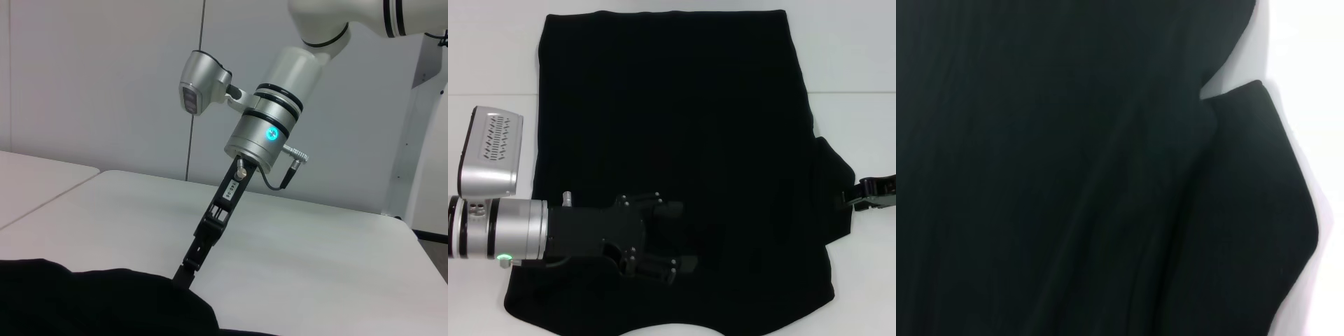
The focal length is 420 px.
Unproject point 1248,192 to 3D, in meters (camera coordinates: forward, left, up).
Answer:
(0.229, -0.067, -0.013)

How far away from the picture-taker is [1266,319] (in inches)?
8.04

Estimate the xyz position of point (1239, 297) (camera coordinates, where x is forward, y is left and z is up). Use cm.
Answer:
(21.2, -5.7, -6.4)

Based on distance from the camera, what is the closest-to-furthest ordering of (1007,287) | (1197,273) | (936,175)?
(1197,273) → (1007,287) → (936,175)

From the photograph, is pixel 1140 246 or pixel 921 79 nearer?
pixel 1140 246

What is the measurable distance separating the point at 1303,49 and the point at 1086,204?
6.12 inches

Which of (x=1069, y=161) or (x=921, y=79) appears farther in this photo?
(x=921, y=79)

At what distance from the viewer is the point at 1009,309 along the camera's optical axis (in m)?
0.262

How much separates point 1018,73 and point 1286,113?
0.199 m

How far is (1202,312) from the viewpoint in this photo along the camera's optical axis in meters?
0.217

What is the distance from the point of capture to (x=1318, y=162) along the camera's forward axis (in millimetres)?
220

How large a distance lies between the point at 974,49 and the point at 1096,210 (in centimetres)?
19.5

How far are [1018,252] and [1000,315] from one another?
1.52 inches

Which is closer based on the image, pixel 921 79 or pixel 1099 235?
pixel 1099 235

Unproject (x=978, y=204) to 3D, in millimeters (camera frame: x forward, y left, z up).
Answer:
(301, 103, -25)

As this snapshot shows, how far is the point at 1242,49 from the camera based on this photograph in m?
0.260

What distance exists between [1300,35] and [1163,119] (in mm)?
92

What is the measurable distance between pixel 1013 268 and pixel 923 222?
0.307ft

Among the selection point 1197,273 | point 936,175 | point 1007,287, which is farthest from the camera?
point 936,175

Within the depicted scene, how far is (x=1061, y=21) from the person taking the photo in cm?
32.9

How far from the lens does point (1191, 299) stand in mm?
222

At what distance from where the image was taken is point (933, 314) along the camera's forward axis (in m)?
0.284

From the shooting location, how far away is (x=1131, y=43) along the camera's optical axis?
294 millimetres
